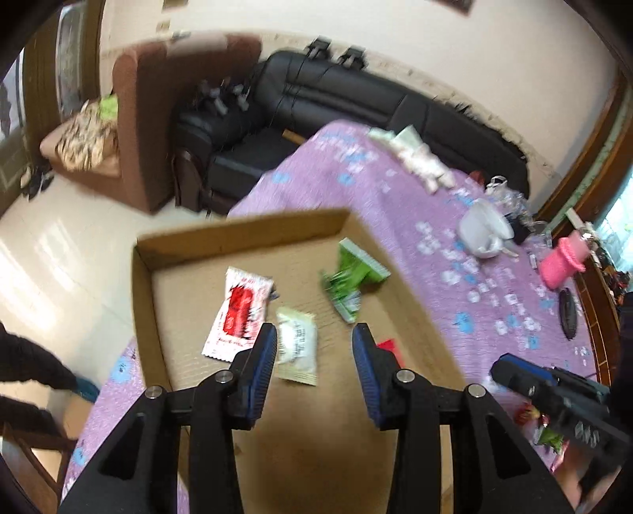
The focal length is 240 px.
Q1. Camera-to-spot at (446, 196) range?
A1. The spot at (446, 196) is at a depth of 0.427 metres.

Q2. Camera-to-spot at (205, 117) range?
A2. The spot at (205, 117) is at a depth of 0.870 metres.

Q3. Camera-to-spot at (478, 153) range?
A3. The spot at (478, 153) is at a depth of 1.104 metres.

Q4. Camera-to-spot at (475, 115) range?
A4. The spot at (475, 115) is at a depth of 1.060 metres.

